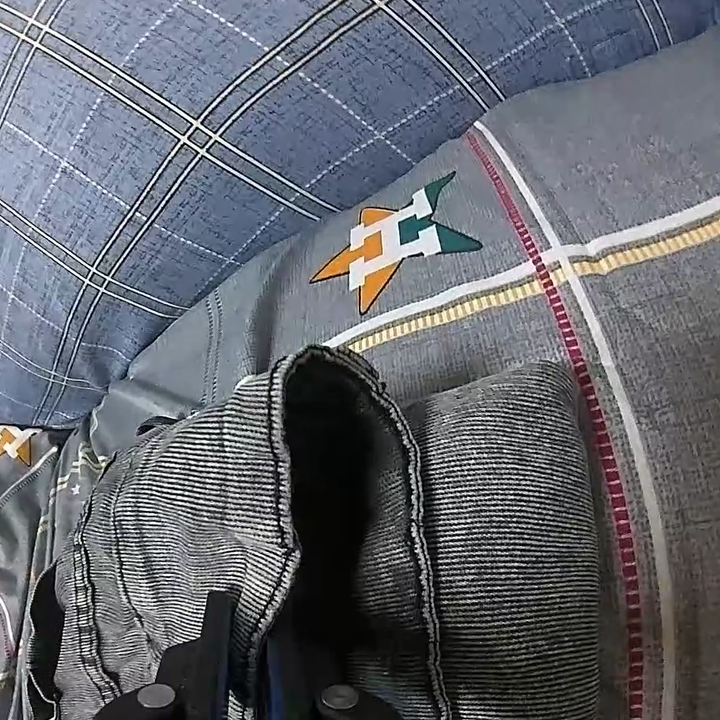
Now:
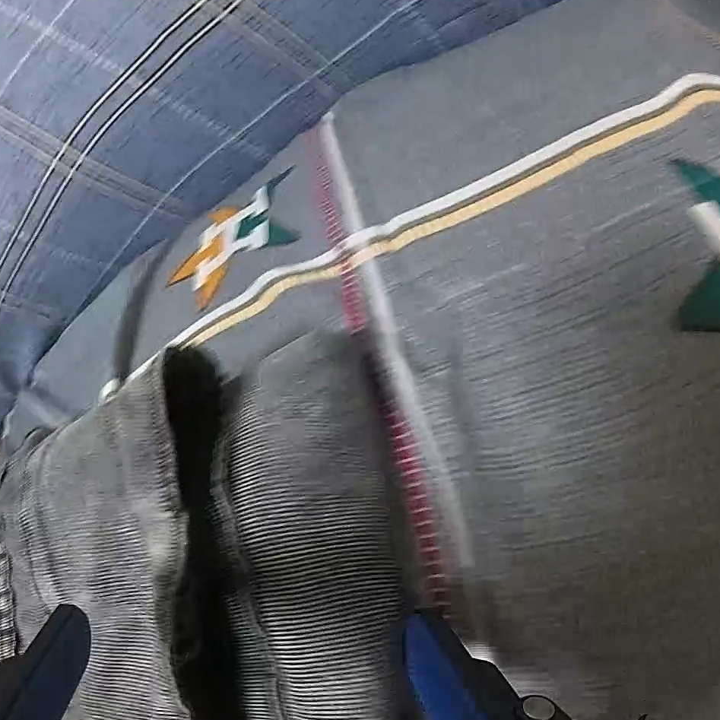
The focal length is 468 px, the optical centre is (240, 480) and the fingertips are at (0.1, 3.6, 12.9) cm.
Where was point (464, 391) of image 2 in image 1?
[687, 437]
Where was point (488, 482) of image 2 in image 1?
[706, 536]
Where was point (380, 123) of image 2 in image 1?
[553, 136]
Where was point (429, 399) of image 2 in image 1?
[652, 445]
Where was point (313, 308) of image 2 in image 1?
[517, 327]
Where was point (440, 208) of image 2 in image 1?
[644, 236]
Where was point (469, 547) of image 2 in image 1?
[675, 604]
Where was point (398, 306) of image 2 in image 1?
[614, 335]
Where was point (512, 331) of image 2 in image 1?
out of view
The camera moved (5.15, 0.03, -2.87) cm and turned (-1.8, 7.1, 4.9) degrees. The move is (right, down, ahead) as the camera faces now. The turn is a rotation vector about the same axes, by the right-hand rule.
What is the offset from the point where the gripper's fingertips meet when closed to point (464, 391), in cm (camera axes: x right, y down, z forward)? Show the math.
In image 1: (687, 437)
Lens distortion: too large to triangulate
Estimated depth ≈ 13.6 cm
Right of the camera ≈ 7.2 cm
Down from the camera ≈ -2.9 cm
Offset = (right, down, depth) − fingertips = (7.2, -2.9, 13.6) − (0.1, 3.6, 12.9) = (7.1, -6.5, 0.7) cm
Between the fingers? no
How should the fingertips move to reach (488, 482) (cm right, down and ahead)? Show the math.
In image 1: (706, 536)
Lens distortion: too large to triangulate
Estimated depth ≈ 12.3 cm
Right of the camera ≈ 7.2 cm
Down from the camera ≈ 0.1 cm
Offset = (right, down, depth) − fingertips = (7.2, 0.1, 12.3) − (0.1, 3.6, 12.9) = (7.1, -3.5, -0.6) cm
Between the fingers? no
